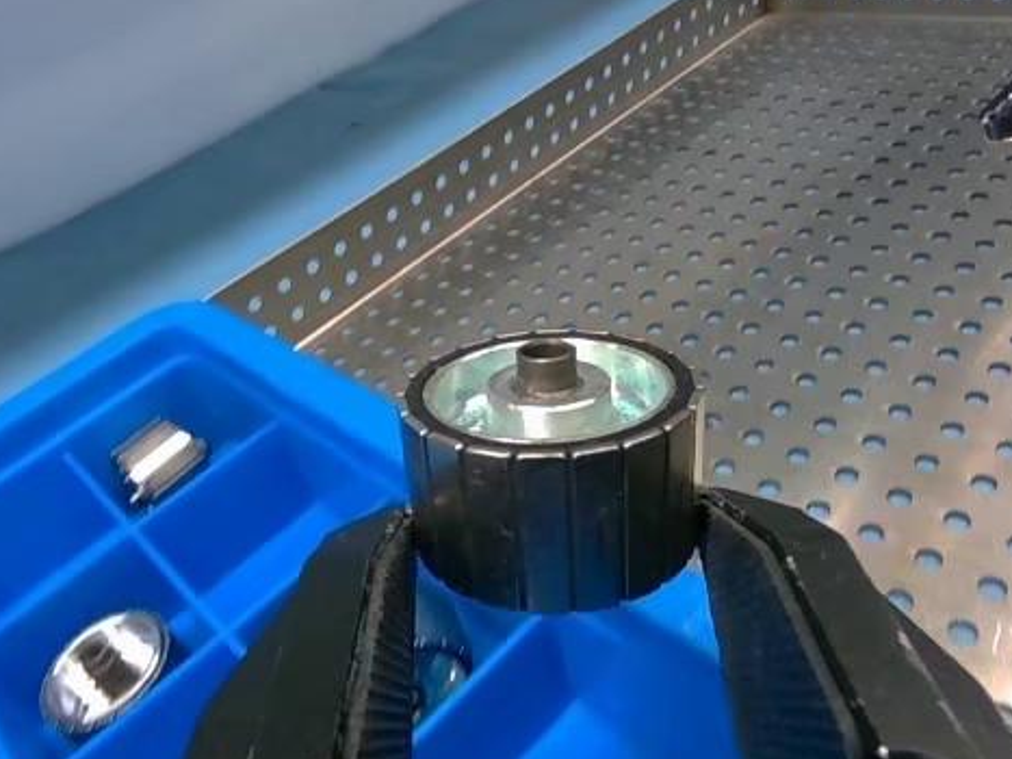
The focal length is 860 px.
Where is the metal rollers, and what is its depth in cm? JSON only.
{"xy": [547, 458], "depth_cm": 8.7}
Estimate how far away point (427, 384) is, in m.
0.104
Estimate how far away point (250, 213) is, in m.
0.458
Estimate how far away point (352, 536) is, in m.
0.092
